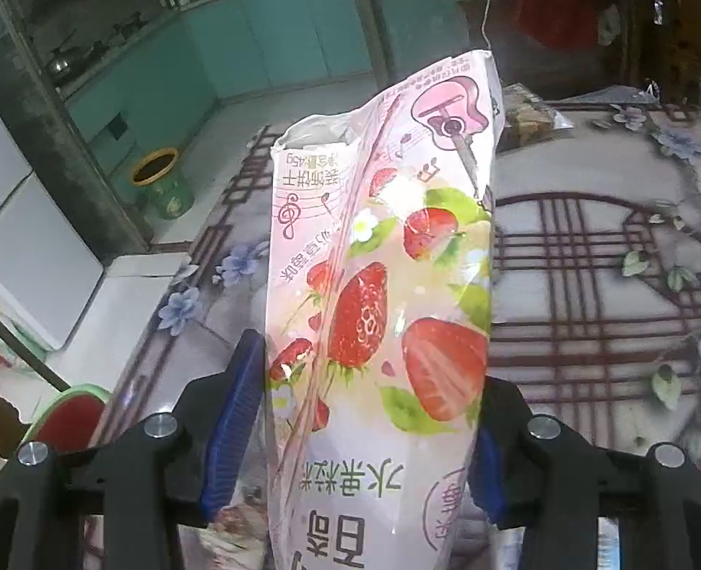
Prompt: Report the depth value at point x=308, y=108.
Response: Around 2376 mm.

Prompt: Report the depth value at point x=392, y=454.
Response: Around 77 mm.

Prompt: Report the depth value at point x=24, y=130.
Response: Around 1376 mm.

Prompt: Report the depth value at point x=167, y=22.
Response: Around 2144 mm.

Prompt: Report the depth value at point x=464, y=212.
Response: Around 88 mm.

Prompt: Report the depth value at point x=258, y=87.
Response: Around 2651 mm.

